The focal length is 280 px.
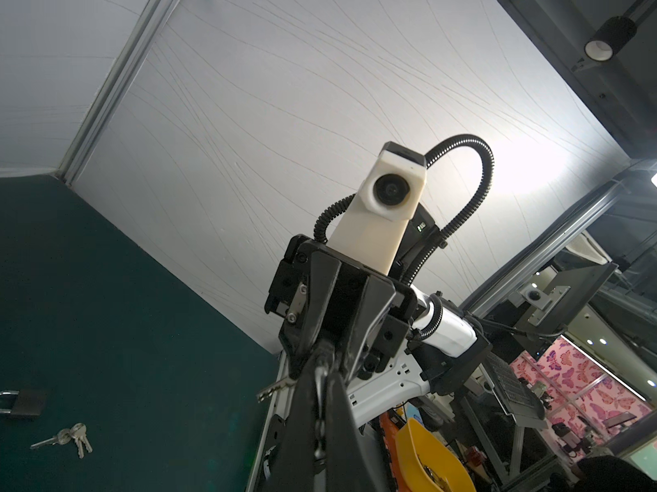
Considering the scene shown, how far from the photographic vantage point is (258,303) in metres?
0.781

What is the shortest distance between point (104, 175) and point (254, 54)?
490 millimetres

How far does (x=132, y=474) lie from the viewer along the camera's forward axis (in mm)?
375

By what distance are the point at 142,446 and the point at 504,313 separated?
824 mm

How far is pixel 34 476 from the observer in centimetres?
30.8

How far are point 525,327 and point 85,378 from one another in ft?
3.028

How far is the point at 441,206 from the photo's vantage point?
0.701 m

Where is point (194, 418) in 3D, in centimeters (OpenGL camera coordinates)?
(-23.9, -28.5, -48.7)

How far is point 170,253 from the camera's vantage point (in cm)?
74.6

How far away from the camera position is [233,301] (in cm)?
78.1

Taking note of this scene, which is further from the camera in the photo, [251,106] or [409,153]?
[251,106]

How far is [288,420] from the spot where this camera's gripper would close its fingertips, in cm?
2.3

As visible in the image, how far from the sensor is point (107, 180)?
695 mm

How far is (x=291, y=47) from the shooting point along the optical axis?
61.2 cm

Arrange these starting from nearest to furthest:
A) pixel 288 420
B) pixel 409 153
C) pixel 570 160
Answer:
pixel 288 420, pixel 409 153, pixel 570 160

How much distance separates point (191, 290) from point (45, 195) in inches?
14.42

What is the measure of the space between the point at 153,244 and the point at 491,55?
938 mm

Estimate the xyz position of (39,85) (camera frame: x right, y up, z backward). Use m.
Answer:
(-0.552, 0.285, -0.487)

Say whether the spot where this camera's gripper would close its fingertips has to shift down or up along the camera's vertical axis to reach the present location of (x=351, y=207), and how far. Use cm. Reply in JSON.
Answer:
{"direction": "up", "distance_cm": 7.4}

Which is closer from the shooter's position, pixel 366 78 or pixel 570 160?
pixel 366 78

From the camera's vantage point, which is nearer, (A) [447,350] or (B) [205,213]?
(A) [447,350]

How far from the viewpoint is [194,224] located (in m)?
0.723

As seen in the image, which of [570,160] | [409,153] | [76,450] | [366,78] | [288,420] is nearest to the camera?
[288,420]

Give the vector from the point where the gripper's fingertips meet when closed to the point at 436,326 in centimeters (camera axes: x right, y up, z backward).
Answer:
(14.1, -4.7, -26.4)

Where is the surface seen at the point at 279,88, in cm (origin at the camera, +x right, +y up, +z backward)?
(-11.8, 34.8, -63.4)

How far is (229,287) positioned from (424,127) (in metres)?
0.637

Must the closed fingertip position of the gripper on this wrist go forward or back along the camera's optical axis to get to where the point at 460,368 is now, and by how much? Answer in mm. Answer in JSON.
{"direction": "forward", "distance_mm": 356}
